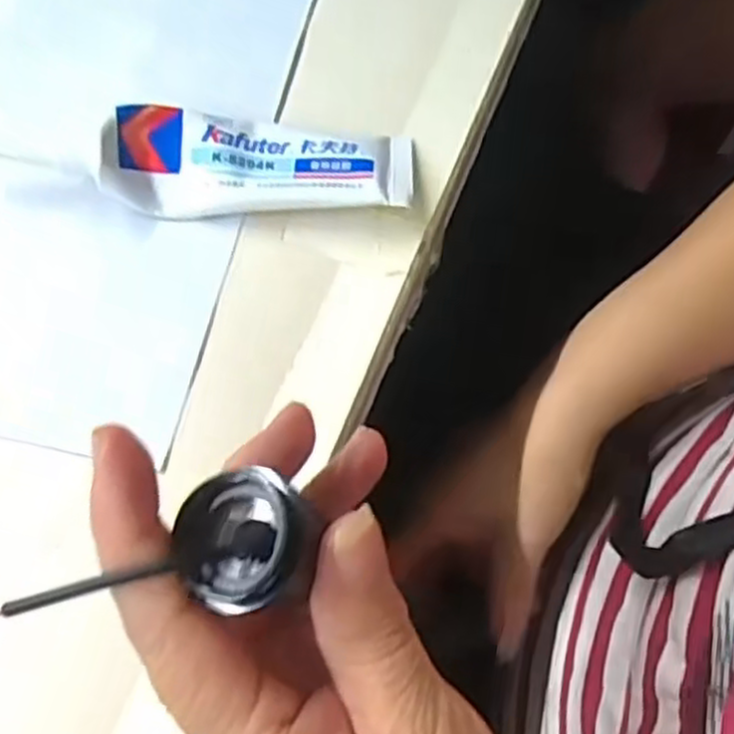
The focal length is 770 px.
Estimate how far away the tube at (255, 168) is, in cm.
27.2
